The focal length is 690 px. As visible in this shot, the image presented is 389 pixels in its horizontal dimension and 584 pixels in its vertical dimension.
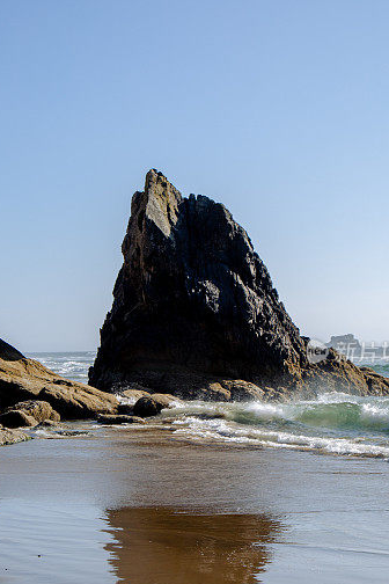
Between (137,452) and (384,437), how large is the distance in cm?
668

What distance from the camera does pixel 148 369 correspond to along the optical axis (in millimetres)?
28777

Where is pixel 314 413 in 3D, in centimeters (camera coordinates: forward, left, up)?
(2143, -376, -380)

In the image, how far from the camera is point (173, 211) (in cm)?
3110

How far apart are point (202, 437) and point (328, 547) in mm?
10829

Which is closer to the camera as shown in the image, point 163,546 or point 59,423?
point 163,546

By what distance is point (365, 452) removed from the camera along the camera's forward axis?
13.0 metres

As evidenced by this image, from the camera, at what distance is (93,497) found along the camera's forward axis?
26.7 feet

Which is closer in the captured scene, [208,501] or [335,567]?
[335,567]

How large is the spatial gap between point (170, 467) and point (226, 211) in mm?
21047

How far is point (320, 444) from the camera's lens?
47.0ft

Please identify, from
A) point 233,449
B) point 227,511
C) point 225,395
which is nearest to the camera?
point 227,511

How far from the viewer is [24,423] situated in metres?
17.4

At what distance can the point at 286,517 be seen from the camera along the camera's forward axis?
279 inches

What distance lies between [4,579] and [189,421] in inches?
620

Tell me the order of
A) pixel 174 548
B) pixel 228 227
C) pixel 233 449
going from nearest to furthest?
1. pixel 174 548
2. pixel 233 449
3. pixel 228 227

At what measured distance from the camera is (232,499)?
27.1ft

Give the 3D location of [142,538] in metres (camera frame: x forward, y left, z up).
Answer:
(5.95, 0.46, -2.18)

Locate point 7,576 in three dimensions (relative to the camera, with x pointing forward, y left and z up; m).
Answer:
(4.46, 1.26, -1.91)

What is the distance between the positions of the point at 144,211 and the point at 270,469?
2026cm

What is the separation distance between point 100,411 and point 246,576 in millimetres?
16491

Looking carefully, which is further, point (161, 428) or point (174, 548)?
point (161, 428)

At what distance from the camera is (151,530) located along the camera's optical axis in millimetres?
6353
